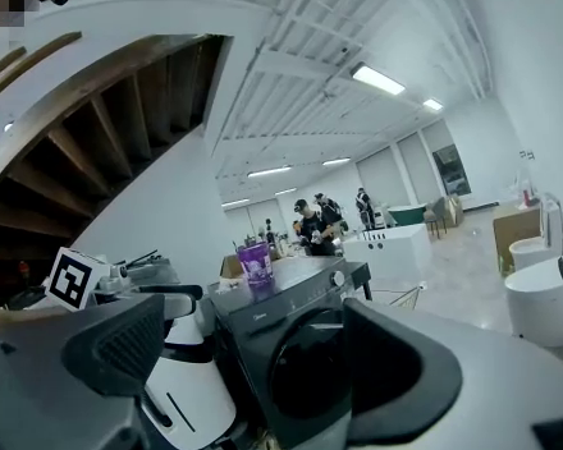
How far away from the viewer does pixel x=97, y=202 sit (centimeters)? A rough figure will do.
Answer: It's about 131 cm away.
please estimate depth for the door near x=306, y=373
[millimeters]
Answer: Somewhere near 733 mm.
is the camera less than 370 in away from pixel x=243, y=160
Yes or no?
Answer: Yes.
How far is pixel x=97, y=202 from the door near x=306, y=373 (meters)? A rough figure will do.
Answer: roughly 2.08 m
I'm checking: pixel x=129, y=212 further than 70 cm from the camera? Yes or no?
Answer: Yes.
